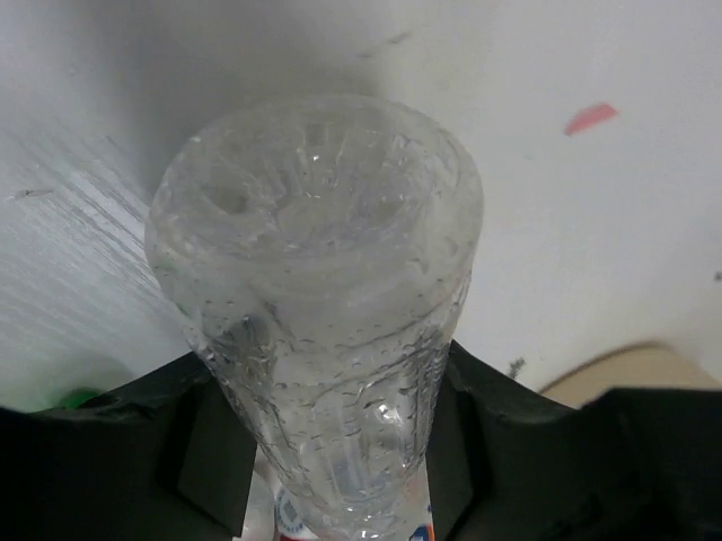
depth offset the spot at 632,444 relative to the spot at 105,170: -8 cm.
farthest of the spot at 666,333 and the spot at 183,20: The spot at 666,333.
